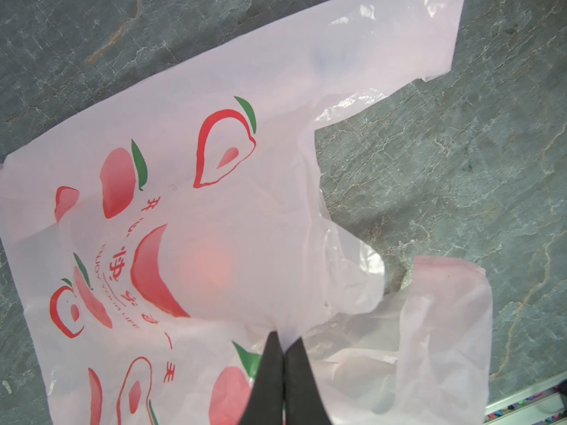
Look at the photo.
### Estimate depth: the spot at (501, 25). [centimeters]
It's roughly 26.3 cm from the lens.

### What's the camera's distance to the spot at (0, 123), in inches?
10.2 in from the camera.

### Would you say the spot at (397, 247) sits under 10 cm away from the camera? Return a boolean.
false

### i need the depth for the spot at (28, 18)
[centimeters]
Around 25.7 cm.

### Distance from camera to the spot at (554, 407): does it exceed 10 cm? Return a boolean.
true

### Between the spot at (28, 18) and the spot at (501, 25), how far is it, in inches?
Roughly 20.6 in in a straight line.

